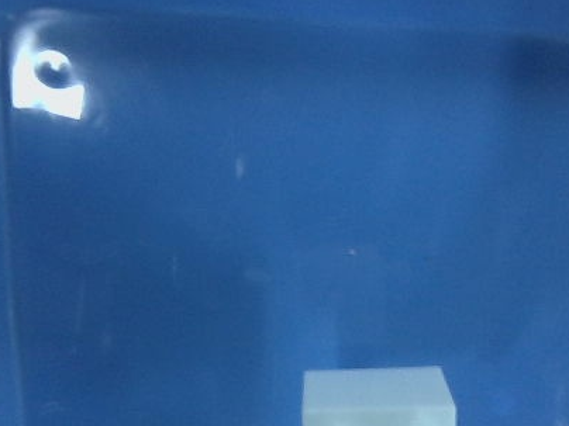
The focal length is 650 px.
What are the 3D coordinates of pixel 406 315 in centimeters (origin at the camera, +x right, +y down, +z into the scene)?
(3.5, 3.0, 18.6)

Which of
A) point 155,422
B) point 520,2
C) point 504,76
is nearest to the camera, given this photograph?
point 520,2

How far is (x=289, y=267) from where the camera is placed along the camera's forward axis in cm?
18.3

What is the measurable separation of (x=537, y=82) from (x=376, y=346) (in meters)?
0.09

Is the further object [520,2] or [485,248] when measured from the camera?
[485,248]

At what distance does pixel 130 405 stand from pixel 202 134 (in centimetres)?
8.3

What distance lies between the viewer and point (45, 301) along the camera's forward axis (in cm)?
18.3

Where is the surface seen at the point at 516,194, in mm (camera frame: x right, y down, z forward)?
(64, -5, 178)

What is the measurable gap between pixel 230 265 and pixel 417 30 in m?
0.08

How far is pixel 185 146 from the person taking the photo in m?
0.17

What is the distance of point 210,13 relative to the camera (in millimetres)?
164

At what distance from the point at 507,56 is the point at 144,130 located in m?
0.10

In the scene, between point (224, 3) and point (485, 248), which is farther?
point (485, 248)

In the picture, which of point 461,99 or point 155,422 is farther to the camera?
point 155,422

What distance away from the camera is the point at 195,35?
16.7cm

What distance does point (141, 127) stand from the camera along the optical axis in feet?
0.57

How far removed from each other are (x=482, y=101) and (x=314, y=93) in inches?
1.74

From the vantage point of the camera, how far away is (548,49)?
16.9 centimetres

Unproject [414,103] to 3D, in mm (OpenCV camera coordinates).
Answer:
(34, -29, 172)

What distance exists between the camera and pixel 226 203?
178 millimetres

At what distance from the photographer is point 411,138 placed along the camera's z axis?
6.86 inches

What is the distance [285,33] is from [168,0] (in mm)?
29

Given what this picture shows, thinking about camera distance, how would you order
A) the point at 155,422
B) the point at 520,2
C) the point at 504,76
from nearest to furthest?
the point at 520,2, the point at 504,76, the point at 155,422
